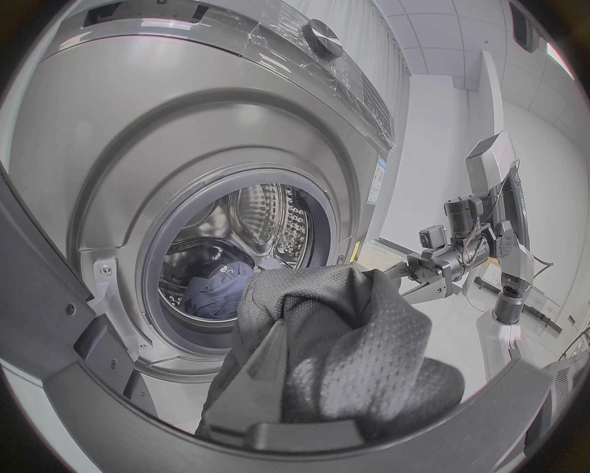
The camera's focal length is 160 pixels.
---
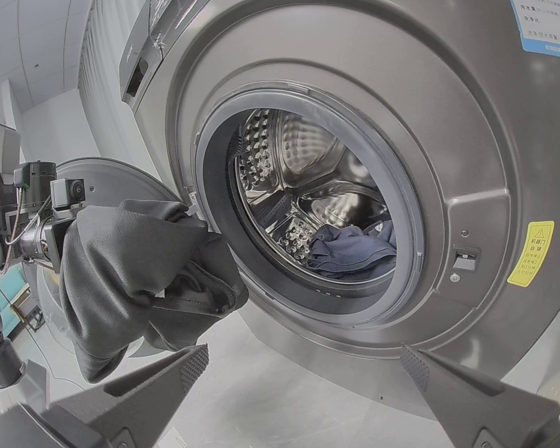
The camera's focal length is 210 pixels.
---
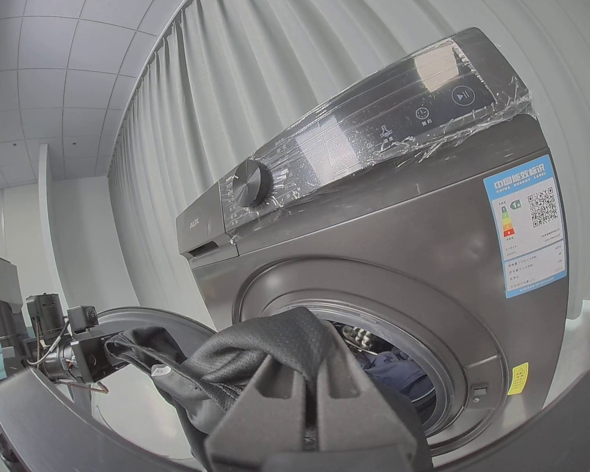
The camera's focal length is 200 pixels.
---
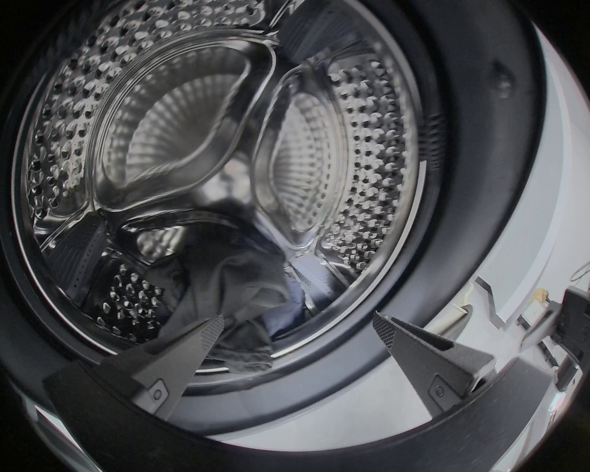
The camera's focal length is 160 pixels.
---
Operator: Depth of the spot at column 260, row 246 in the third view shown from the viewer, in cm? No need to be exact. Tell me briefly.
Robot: Somewhere near 27 centimetres.
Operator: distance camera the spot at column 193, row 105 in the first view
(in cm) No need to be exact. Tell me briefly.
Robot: Its depth is about 9 centimetres.
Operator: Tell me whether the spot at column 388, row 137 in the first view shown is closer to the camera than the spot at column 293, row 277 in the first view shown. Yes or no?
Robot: No
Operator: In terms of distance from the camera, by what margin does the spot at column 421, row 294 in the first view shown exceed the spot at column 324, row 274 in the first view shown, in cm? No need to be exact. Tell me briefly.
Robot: Roughly 6 centimetres farther from the camera.
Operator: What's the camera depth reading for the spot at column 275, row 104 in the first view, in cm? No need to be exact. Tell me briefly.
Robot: Close to 13 centimetres.
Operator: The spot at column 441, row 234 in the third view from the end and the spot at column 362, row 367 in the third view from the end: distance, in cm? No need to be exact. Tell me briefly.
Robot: Straight line: 31 centimetres.
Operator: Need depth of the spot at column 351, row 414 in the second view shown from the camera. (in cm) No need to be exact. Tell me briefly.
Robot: I'd say 35 centimetres.
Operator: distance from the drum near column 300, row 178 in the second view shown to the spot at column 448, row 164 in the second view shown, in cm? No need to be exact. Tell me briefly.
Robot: 48 centimetres or so.
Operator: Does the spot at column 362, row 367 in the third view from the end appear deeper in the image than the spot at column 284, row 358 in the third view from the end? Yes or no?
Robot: No
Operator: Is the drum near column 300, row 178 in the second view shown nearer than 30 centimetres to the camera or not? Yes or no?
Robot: No
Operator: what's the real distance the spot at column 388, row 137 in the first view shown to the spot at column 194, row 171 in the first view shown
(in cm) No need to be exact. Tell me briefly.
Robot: Close to 37 centimetres.
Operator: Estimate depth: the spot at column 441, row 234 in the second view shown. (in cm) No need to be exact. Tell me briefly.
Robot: 13 centimetres or so.
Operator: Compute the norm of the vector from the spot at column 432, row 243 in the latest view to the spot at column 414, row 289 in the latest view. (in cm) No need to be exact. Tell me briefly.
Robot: Around 5 centimetres, point to point.
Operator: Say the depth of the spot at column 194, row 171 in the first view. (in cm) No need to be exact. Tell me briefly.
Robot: Roughly 12 centimetres from the viewpoint.
